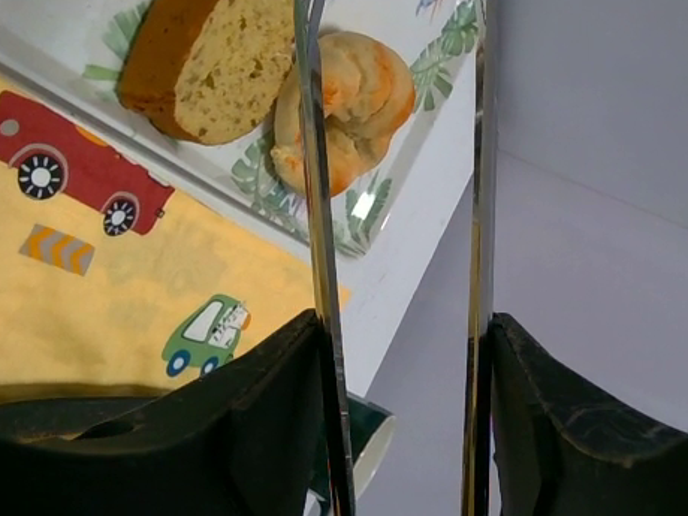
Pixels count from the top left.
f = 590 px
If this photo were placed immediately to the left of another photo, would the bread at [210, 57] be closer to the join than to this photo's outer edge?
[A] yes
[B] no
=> [B]
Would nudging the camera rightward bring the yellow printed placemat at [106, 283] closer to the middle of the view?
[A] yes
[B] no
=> [B]
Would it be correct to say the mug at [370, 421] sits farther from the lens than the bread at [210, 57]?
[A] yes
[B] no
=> [A]
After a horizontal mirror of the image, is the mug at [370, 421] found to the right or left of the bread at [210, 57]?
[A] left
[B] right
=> [A]
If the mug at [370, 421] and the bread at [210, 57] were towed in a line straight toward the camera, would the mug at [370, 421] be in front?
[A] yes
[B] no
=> [B]
